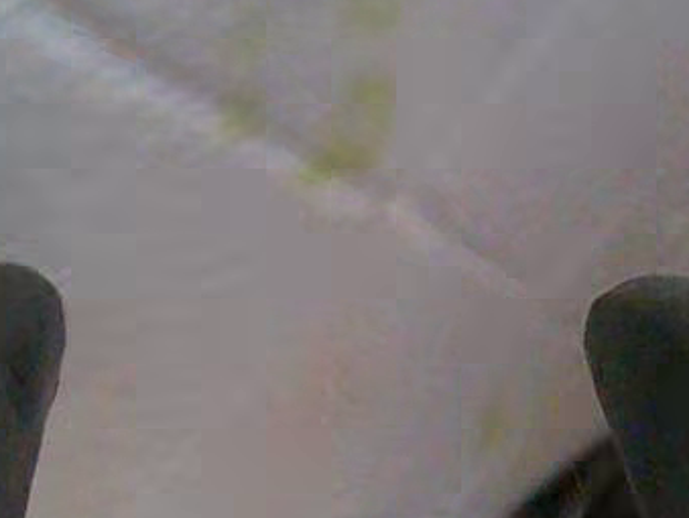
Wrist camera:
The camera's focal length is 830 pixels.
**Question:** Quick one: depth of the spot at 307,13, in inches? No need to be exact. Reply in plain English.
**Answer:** The spot at 307,13 is at a depth of 5in.

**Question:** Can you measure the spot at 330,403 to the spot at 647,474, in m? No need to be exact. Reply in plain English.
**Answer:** The Euclidean distance from the spot at 330,403 to the spot at 647,474 measures 0.14m.

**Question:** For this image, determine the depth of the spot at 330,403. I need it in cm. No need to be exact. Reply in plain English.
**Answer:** The spot at 330,403 sits 22cm from the camera.

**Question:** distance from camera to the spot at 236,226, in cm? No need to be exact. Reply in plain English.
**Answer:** Measured from the camera, the spot at 236,226 is 15cm away.

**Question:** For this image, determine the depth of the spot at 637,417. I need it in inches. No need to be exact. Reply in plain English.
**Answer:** The camera is separated from the spot at 637,417 by 4in.

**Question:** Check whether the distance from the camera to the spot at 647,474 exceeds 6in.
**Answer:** no

